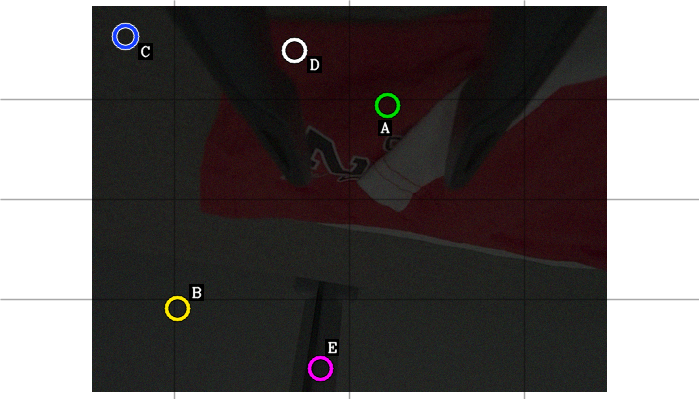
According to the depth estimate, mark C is 15 cm from the camera.
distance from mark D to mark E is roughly 50 cm
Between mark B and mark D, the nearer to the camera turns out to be mark D.
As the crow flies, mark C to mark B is 47 cm.
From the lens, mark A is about 13 cm away.
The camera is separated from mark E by 52 cm.
